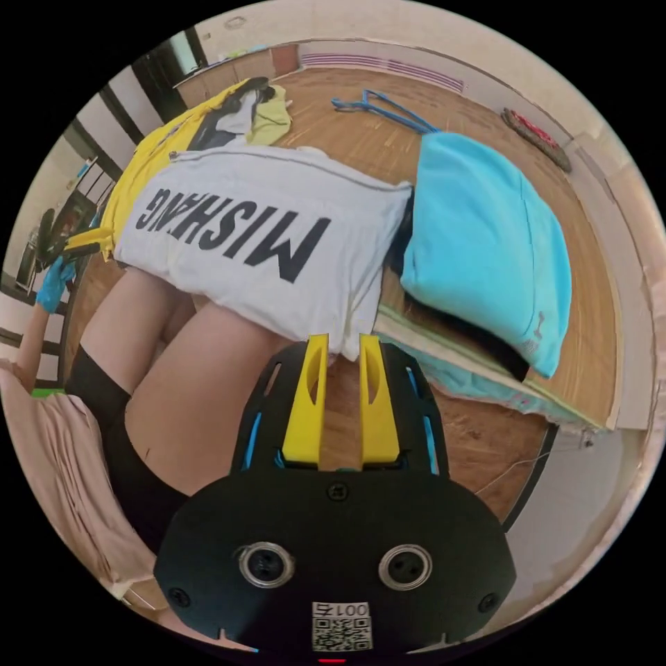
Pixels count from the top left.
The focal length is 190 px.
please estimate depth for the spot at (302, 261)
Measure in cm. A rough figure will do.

Approximately 21 cm.

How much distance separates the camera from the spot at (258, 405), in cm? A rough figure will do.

Approximately 7 cm.

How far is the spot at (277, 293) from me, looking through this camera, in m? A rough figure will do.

Approximately 0.21 m.

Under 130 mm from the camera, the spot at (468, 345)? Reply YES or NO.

NO.

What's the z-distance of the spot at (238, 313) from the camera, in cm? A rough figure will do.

Approximately 21 cm.

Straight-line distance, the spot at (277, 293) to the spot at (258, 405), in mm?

Approximately 156 mm.

